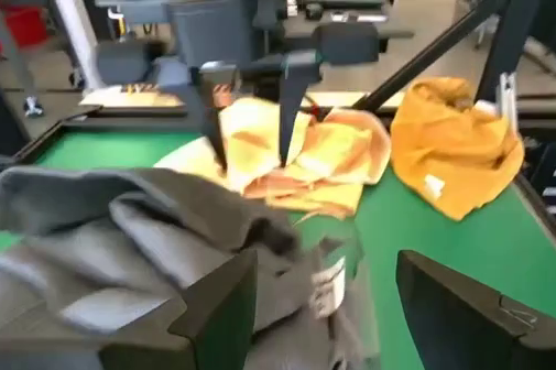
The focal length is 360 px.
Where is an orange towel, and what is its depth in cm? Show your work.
Location: (458, 153)
Opposite edges: (402, 101), (499, 193)
Span in the image = √((499 − 402)² + (193 − 101)²) = 134 px
True span ≈ 18.6 cm
Distance from the camera = focal length × true span ÷ span in the image = 360 × 18.6 ÷ 134 = 50.0 cm
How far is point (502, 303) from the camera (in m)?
0.070
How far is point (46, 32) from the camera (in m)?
2.604
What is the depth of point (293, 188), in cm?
46.1
